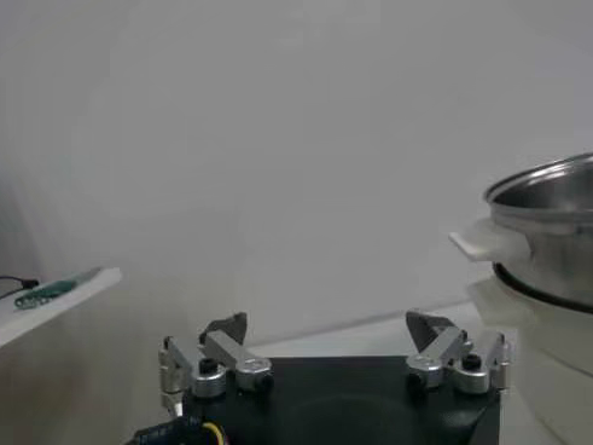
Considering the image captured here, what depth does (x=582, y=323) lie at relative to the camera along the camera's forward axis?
0.273 metres

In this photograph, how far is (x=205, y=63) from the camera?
64.9cm

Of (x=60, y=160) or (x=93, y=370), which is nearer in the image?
(x=60, y=160)

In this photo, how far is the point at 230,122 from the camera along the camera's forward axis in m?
0.662

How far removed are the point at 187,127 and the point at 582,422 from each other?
636 millimetres

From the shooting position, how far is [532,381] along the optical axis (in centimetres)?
36.0

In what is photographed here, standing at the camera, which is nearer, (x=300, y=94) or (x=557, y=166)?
(x=557, y=166)

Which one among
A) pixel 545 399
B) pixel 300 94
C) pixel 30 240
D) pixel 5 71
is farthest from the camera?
pixel 30 240

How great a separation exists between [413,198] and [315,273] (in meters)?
0.209

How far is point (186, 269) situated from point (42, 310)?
27.2 cm

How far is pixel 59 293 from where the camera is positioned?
0.519 metres

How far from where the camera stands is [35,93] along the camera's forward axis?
0.699 m

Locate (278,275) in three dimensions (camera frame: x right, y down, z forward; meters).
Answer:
(-0.031, 0.093, 0.702)

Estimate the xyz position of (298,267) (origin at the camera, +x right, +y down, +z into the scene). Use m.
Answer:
(0.005, 0.079, 0.694)

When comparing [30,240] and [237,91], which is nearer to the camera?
[237,91]

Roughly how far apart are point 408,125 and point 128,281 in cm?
57.1

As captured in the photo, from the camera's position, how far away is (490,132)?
0.610 m

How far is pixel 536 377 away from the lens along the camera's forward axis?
344 millimetres

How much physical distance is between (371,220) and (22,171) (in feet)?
2.087

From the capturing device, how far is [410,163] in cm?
63.5

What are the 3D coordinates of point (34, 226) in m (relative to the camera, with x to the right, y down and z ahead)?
(-0.491, 0.008, 0.751)

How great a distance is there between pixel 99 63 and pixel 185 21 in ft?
0.544

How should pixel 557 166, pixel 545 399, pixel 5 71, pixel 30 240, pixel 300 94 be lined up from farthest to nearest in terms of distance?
pixel 30 240 > pixel 5 71 > pixel 300 94 > pixel 557 166 > pixel 545 399
